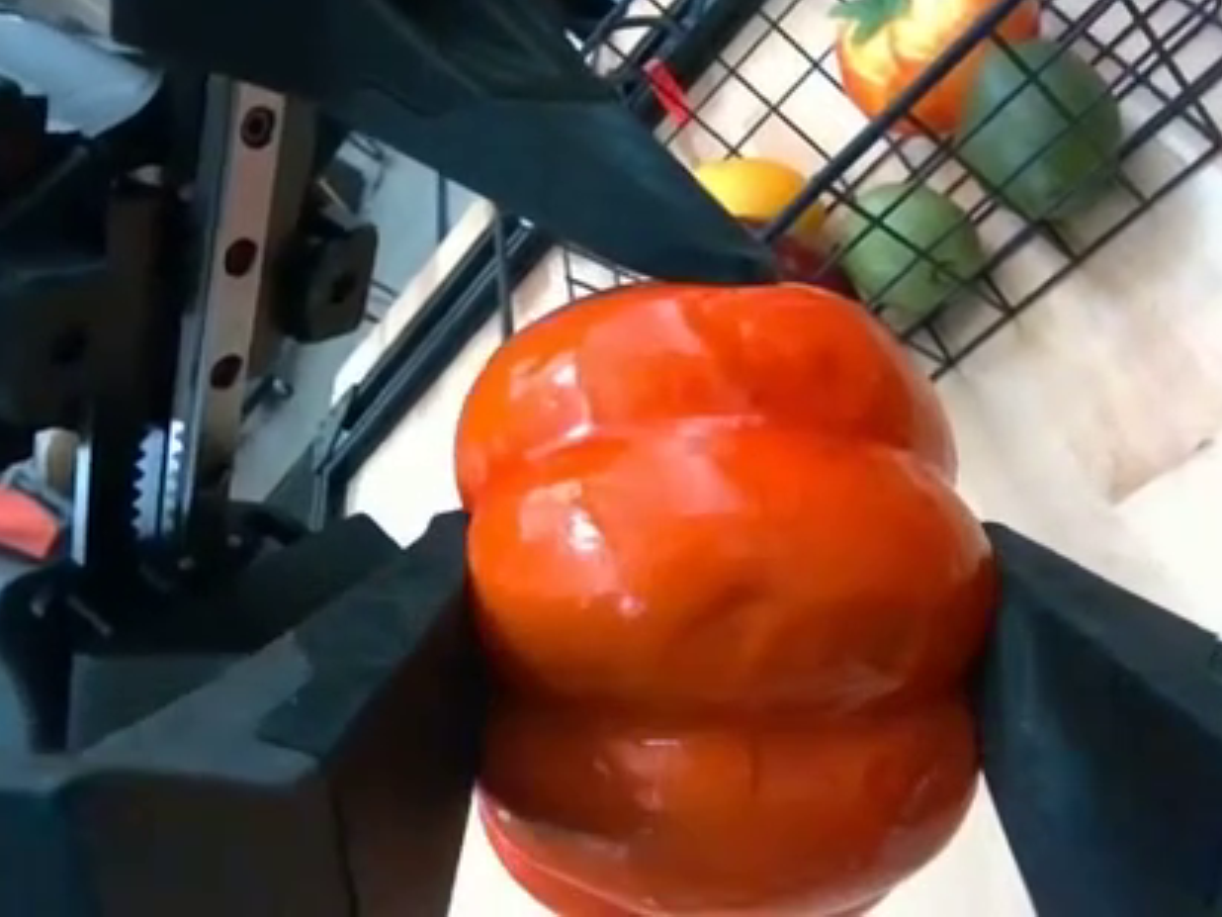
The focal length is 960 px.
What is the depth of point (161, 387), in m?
0.147
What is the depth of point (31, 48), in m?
0.143
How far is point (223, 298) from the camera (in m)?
0.143
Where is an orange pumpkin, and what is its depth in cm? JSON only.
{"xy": [737, 586], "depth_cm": 7.9}
